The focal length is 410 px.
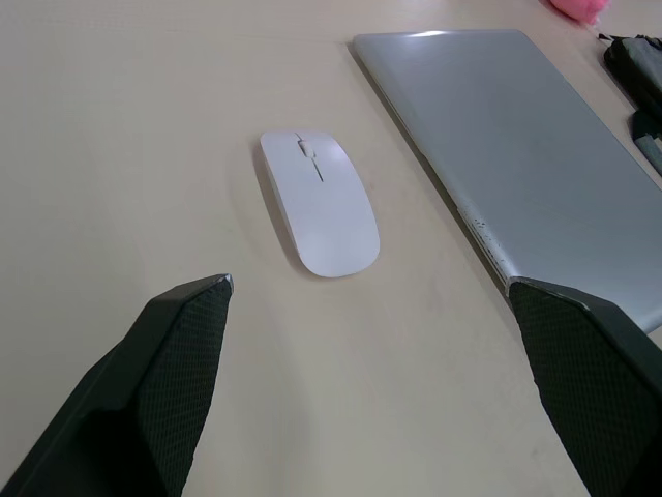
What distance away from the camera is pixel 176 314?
73mm

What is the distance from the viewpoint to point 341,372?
0.196 m

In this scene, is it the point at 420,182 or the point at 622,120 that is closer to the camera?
the point at 420,182

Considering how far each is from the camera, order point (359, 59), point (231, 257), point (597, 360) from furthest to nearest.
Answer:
point (359, 59) > point (231, 257) > point (597, 360)

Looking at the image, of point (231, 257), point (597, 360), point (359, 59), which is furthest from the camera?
point (359, 59)

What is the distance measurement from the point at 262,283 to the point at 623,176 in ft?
1.094

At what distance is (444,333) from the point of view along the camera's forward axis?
0.735 feet

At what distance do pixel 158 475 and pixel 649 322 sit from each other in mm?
319

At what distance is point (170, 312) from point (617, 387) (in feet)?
0.249

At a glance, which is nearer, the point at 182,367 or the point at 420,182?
the point at 182,367

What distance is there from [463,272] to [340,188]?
0.092m

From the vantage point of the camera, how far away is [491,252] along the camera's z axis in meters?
0.263

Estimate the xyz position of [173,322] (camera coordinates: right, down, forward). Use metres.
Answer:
(-0.027, 0.013, 0.070)

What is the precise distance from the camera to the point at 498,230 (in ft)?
0.887

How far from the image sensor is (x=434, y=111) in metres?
0.311

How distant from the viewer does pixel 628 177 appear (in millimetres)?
353

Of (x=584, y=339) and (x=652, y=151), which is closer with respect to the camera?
(x=584, y=339)

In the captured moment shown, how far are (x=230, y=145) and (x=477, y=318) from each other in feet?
0.600

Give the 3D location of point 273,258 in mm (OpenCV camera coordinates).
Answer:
(-30, 7, 221)

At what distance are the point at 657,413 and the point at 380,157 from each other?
0.247 meters

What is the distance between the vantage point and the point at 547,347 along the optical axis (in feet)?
0.277

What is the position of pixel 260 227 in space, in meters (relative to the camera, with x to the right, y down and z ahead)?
(-0.038, -0.010, 0.230)

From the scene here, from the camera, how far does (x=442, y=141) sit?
0.967ft
